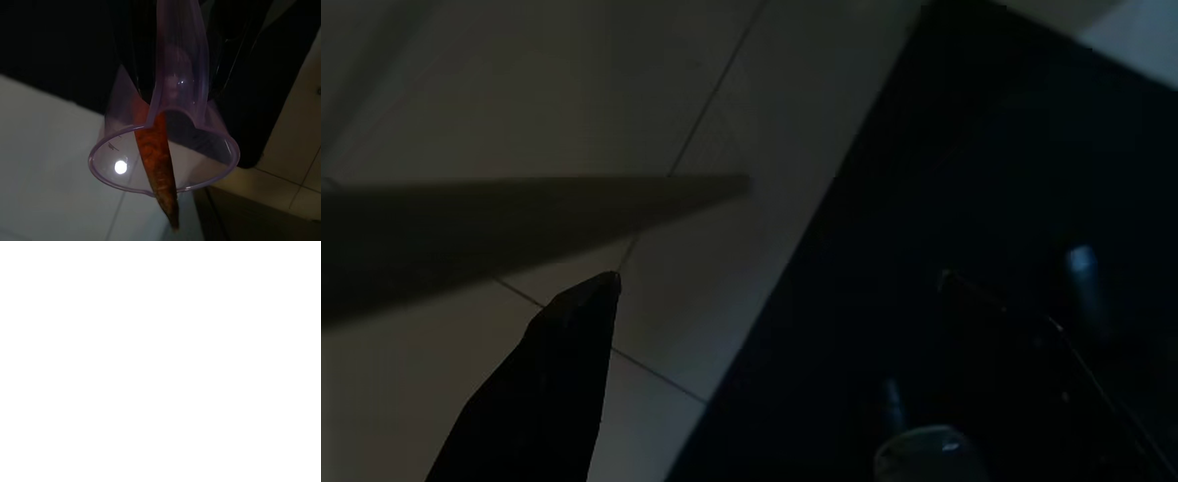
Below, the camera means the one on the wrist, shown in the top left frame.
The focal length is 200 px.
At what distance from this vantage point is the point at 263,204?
29.90 inches

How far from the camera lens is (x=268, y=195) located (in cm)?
76.7

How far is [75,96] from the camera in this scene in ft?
1.97

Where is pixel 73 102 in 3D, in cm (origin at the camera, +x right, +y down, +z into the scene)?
(-26.0, -6.6, 59.9)

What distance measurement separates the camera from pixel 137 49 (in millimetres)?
67

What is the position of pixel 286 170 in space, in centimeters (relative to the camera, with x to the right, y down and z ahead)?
(48.1, 17.4, 75.3)

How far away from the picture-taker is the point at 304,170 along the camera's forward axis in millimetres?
755

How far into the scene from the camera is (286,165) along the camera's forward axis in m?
0.75

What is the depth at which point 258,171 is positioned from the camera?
0.75 meters

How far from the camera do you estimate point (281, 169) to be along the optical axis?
75.1cm

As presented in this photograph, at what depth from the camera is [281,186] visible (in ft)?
2.50
